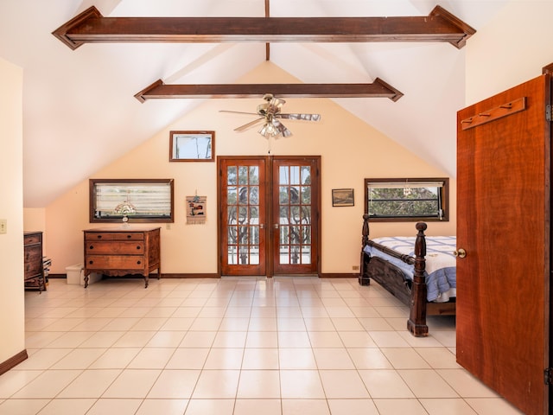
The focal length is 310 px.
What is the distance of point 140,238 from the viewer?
4.82m

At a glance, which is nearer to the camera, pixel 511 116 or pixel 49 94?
pixel 511 116

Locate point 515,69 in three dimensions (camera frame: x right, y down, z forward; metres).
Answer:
(1.62, -0.94, 2.10)

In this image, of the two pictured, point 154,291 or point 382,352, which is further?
point 154,291

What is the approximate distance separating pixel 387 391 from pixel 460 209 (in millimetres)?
1488

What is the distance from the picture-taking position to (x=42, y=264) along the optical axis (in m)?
4.60

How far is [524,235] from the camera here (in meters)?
1.89

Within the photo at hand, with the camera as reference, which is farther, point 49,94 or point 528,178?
point 49,94

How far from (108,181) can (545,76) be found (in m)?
5.78

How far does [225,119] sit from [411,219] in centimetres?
377

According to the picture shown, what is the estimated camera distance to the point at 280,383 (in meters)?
2.31

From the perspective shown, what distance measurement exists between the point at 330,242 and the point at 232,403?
3715 millimetres

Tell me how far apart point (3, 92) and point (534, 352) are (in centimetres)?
415

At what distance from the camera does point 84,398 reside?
2158 mm

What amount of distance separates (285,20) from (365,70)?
1.73 meters

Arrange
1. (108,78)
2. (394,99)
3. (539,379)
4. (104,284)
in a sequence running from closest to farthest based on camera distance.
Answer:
1. (539,379)
2. (108,78)
3. (394,99)
4. (104,284)

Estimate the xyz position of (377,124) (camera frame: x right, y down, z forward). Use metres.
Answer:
(1.74, -1.43, 5.33)

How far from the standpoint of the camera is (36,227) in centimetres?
529

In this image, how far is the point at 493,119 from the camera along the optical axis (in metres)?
2.10

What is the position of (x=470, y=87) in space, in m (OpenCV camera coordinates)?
(1.61, -0.99, 2.56)

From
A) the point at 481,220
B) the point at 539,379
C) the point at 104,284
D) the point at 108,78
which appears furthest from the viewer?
the point at 104,284

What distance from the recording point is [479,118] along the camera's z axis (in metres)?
2.21

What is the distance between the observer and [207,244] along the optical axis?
551 centimetres
